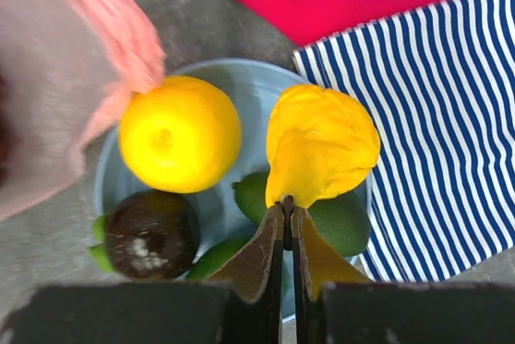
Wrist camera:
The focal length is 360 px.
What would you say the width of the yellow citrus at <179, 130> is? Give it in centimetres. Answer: 7.3 cm
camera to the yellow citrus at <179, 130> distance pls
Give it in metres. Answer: 0.209 m
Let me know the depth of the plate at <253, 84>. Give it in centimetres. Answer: 26.7 cm
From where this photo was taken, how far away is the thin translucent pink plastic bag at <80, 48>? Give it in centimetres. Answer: 27.2 cm
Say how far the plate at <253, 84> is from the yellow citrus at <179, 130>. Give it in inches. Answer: 3.1 in
